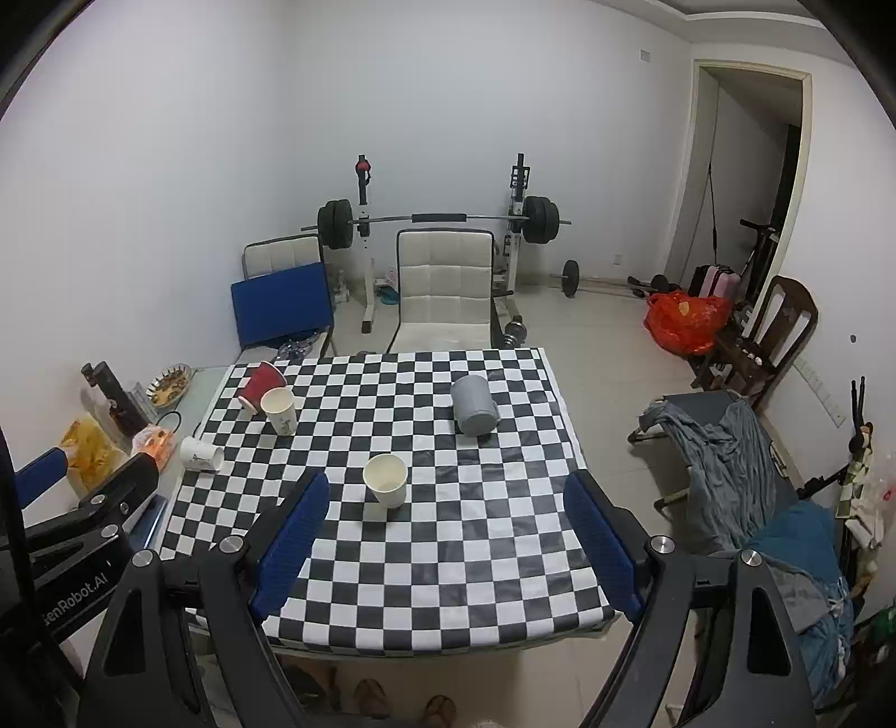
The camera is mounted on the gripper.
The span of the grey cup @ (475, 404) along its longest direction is 0.135 metres.
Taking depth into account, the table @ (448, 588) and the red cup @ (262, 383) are 0.622 metres apart.
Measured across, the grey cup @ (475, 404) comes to 0.088 metres.
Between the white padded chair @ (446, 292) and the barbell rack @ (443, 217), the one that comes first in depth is the white padded chair.
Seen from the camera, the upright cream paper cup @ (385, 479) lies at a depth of 0.590 metres.
